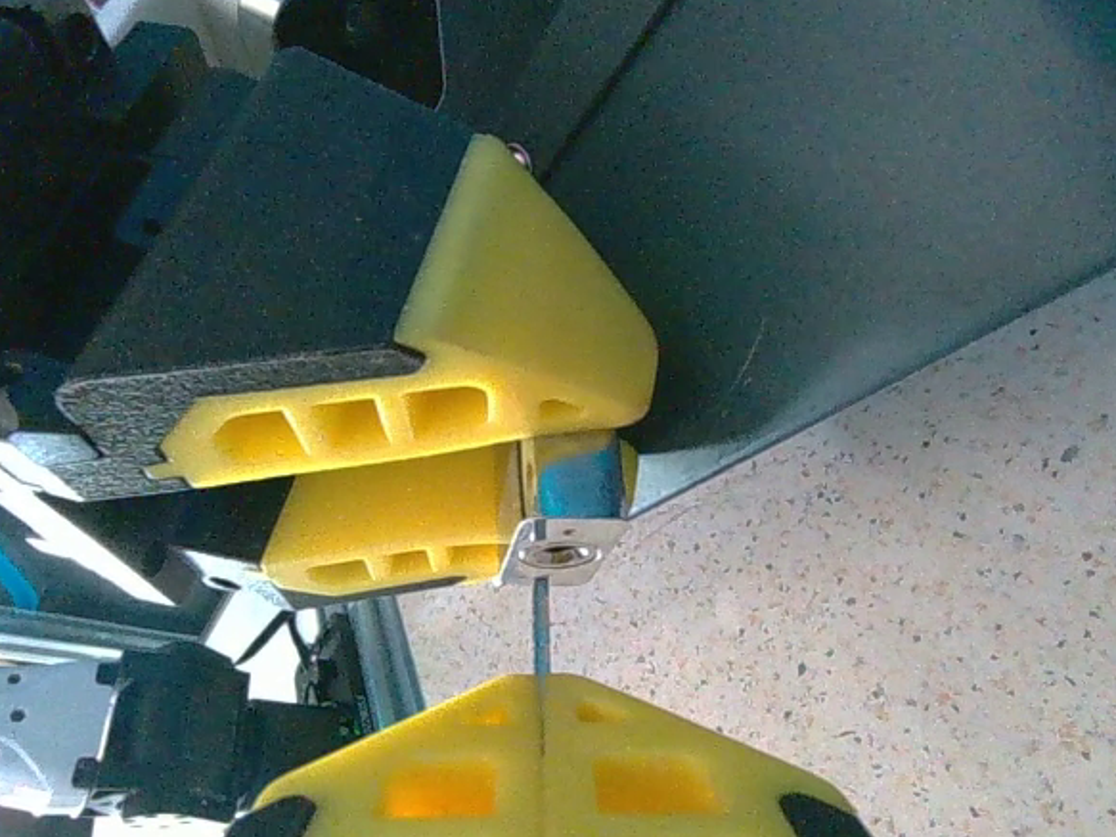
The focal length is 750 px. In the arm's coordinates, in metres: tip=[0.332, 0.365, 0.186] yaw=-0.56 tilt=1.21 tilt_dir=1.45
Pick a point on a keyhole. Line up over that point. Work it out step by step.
Keyhole: pixel (565, 542)
Spot straight below the gripper: (1053, 804)
Error right in the picture: about -0.001 m
Error up in the picture: about 0.024 m
Picture right, in the arm's axes = (cos(yaw), sin(yaw)) = (cos(-0.56), sin(-0.56)) = (0.847, -0.531)
Picture up, in the arm's axes = (-sin(yaw), cos(yaw)) = (0.531, 0.847)
Move = error right * picture right + error up * picture up = -0.001 * (0.847, -0.531) + 0.024 * (0.531, 0.847) = (0.012, 0.021) m
Target = tip + move = (0.332, 0.365) + (0.012, 0.021) = (0.344, 0.386) m
Distance to move = sqrt(0.012^2 + 0.021^2) = 0.024 m
Lined up to begin with (within 0.02 m)? 0.024 >= 0.02, so no
